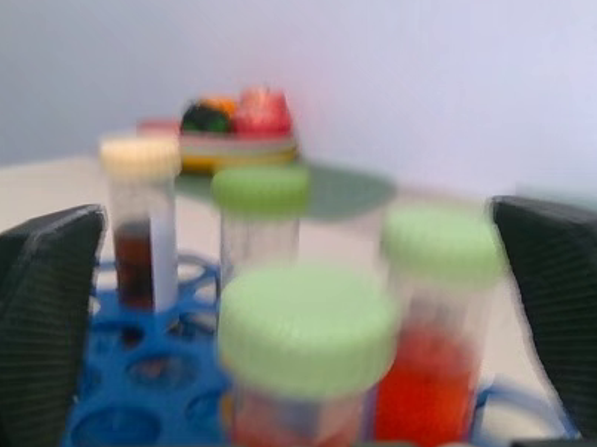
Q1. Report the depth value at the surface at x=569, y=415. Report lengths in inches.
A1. About 3.3 in.

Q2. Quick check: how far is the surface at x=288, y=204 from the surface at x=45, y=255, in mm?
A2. Approximately 118 mm.

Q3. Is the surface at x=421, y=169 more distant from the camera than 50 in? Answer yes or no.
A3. no

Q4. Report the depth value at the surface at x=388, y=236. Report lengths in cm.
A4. Depth: 15.3 cm.

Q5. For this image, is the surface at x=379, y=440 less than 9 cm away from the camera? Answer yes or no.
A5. no

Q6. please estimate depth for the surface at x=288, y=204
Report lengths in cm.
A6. I'd say 18.9 cm.

